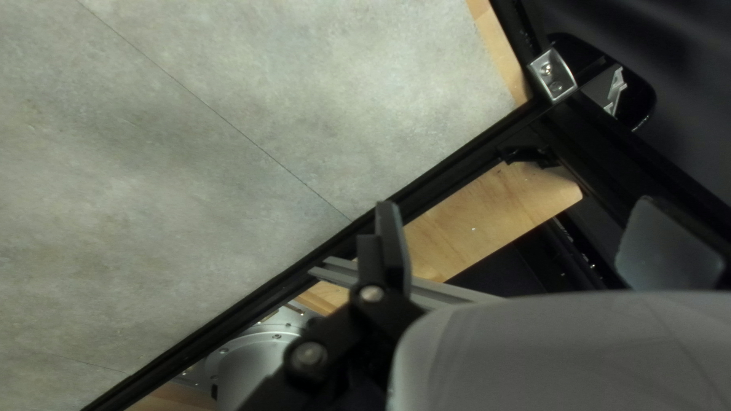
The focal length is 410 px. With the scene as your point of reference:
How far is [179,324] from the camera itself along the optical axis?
0.39 meters

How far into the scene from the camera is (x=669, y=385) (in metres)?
0.07

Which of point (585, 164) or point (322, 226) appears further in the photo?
point (322, 226)

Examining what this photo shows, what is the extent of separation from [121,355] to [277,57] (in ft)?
1.12

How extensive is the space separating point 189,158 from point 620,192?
0.27 metres

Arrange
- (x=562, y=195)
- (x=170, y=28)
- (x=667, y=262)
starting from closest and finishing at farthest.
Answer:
(x=667, y=262) → (x=170, y=28) → (x=562, y=195)

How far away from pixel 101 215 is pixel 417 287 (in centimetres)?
22.9

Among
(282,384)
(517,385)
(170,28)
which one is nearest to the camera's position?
(517,385)

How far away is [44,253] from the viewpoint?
0.30m

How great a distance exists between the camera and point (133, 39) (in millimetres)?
222

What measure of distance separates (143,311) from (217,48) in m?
0.26

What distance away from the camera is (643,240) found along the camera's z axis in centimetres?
14.1

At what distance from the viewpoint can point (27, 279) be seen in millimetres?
318

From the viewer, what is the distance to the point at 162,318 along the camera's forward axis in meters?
0.38

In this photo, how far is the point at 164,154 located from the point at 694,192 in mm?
307

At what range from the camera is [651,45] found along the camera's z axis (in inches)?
22.52

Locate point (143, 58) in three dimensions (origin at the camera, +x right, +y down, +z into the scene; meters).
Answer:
(-0.123, -0.084, 0.229)

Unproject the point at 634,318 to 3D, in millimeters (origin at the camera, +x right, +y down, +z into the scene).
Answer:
(51, 21, 77)

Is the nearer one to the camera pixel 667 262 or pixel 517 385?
pixel 517 385

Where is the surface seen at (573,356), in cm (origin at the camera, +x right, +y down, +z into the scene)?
(3.6, 2.5, 7.1)

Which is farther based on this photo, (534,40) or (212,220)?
(212,220)

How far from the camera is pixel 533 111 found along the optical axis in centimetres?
29.3

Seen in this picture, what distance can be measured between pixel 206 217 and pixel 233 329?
0.14 m
